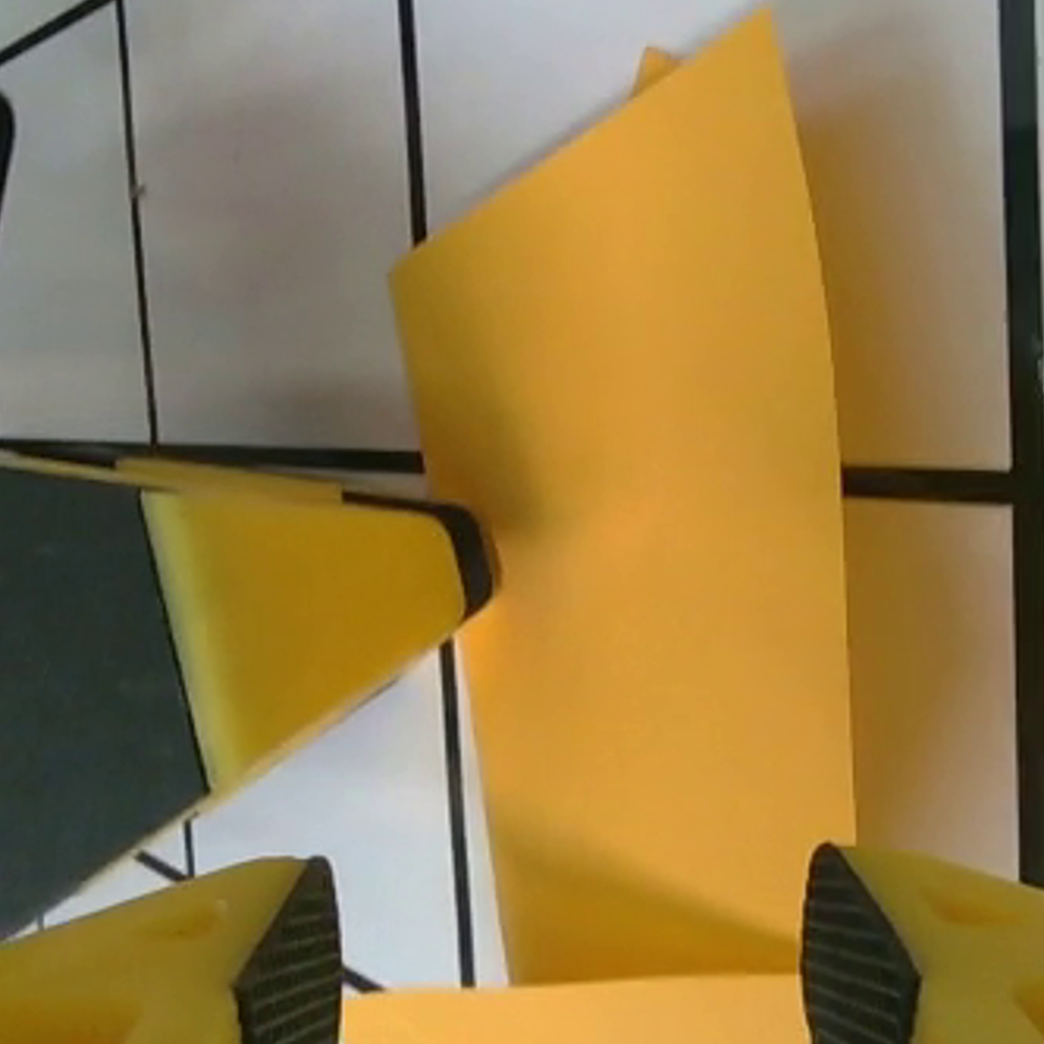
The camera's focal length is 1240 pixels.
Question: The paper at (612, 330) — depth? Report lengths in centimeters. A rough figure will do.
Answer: The paper at (612, 330) sits 16 cm from the camera.

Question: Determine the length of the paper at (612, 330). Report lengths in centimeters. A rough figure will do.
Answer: Measured along its longest side, the paper at (612, 330) is about 11 cm.

